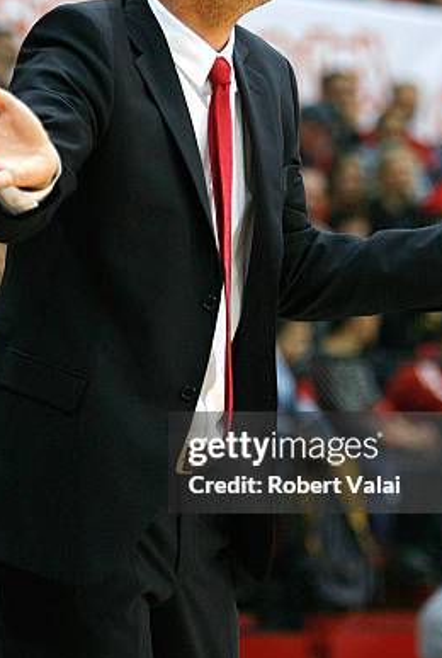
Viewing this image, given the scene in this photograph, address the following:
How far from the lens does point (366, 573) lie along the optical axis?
41.6 feet

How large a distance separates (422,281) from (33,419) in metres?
0.82

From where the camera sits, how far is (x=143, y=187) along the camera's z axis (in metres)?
5.03

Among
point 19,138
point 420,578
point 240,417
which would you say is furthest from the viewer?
point 420,578

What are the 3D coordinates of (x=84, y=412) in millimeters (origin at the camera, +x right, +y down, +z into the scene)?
(-197, 120, 4960)

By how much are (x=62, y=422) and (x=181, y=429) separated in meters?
0.22

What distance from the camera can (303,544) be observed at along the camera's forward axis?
1247 cm

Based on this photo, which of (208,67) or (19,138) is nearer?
(19,138)

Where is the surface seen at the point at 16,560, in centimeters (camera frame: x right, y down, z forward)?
(-29, 33, 495)

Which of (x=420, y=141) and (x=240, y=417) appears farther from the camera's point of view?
(x=420, y=141)

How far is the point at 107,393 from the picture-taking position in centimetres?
497

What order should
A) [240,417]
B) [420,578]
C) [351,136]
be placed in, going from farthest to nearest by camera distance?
[351,136] > [420,578] > [240,417]

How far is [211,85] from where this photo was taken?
17.6 ft

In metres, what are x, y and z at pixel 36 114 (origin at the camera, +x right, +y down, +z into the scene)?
(-0.25, -0.29, 4.62)

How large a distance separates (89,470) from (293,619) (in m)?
7.44

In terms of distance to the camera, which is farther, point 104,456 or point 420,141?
point 420,141

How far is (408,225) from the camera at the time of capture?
1654 cm

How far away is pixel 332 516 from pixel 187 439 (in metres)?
7.22

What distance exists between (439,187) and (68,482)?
13.9 meters

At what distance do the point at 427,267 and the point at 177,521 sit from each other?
67 cm

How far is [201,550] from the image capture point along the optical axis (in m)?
5.23

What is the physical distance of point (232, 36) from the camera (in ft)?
18.2

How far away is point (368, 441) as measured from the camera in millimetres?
5849
